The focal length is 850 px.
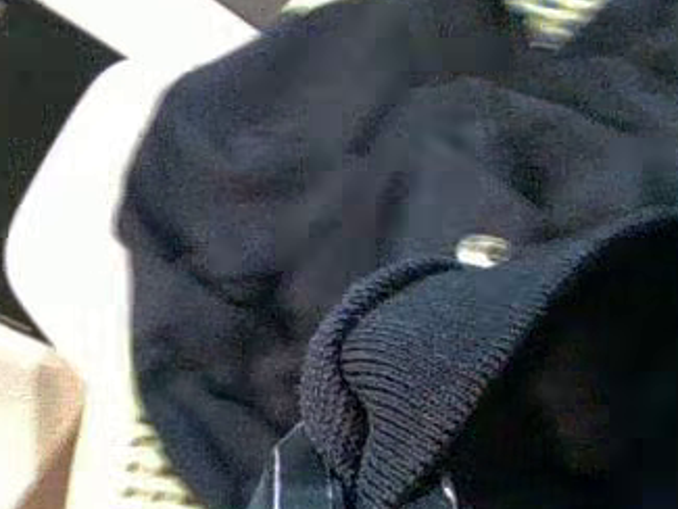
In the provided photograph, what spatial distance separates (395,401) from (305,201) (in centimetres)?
20.2

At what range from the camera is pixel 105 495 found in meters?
0.283

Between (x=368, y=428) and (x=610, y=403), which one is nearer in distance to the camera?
(x=368, y=428)

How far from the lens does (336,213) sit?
0.274 metres

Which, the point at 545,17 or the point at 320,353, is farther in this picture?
the point at 545,17

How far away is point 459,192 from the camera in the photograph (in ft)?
0.570

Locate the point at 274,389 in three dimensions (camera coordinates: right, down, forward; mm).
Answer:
(-22, 45, 284)

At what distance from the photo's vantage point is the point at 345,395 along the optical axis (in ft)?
0.289

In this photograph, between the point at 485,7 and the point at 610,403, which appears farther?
the point at 485,7

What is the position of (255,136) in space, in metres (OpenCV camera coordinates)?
(-0.029, -0.041, 0.301)

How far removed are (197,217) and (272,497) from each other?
0.228 meters

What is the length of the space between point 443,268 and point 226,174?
0.201 meters

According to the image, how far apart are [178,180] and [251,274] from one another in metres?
0.049

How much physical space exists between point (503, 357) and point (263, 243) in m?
0.209

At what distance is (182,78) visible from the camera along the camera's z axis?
319 mm

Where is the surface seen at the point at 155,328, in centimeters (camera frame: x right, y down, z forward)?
(-6.4, 2.6, 29.1)

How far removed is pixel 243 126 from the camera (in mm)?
305

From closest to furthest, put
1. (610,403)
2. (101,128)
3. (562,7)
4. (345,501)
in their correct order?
(345,501) < (610,403) < (562,7) < (101,128)

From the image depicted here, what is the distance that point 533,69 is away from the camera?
0.260 metres

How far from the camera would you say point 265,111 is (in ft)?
0.994

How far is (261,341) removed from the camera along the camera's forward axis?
0.945 ft

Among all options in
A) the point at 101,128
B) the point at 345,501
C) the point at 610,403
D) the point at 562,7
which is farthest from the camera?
the point at 101,128
